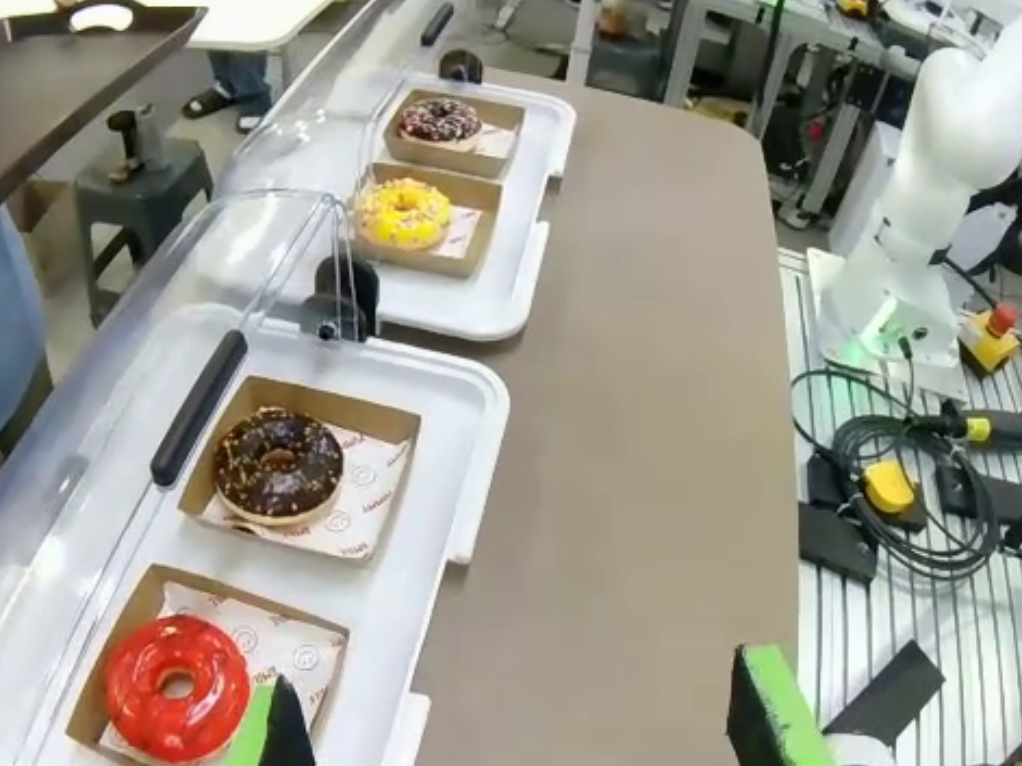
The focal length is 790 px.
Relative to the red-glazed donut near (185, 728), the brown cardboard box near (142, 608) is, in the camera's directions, 4.7 centimeters left, 5.8 centimeters up and 6.1 centimeters forward.
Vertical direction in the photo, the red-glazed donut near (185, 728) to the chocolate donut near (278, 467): up.
